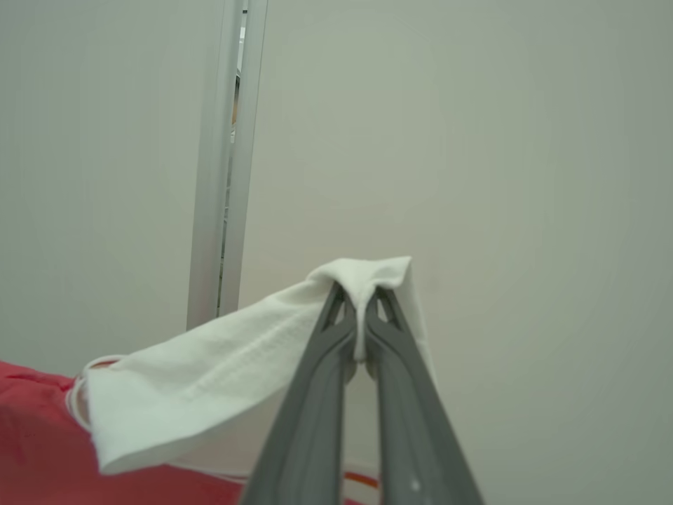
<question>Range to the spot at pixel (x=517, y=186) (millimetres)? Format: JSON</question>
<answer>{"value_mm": 421}</answer>
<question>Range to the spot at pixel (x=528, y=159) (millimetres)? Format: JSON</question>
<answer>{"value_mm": 414}</answer>
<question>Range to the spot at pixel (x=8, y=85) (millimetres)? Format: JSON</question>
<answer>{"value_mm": 530}</answer>
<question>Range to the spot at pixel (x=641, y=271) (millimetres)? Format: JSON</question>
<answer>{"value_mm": 403}</answer>
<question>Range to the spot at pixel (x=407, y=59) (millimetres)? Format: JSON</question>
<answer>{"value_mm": 428}</answer>
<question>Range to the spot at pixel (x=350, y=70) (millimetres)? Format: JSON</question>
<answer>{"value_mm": 443}</answer>
